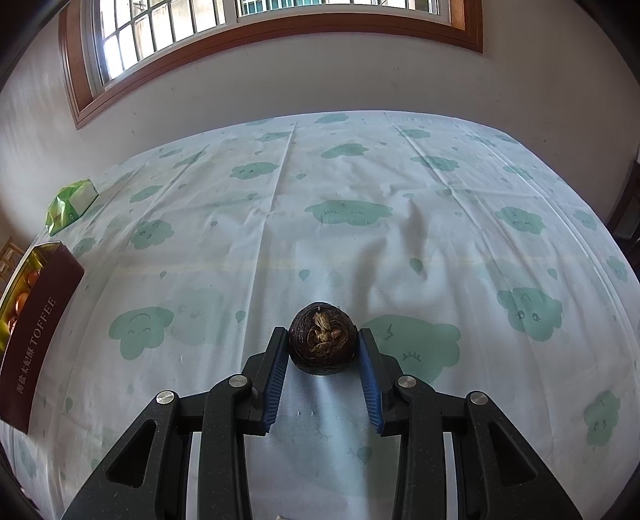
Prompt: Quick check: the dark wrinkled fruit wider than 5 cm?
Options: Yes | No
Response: No

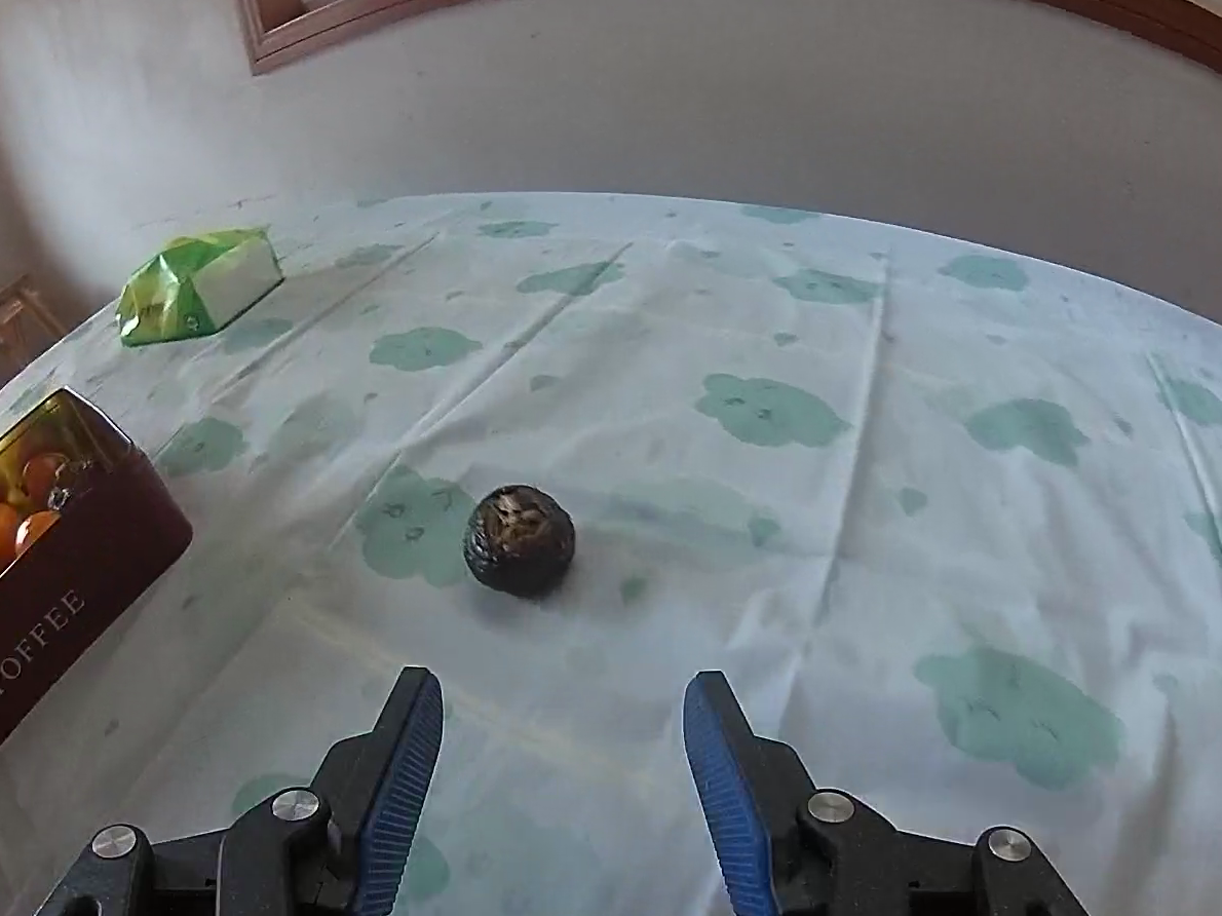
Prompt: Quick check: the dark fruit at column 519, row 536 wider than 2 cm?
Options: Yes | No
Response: Yes

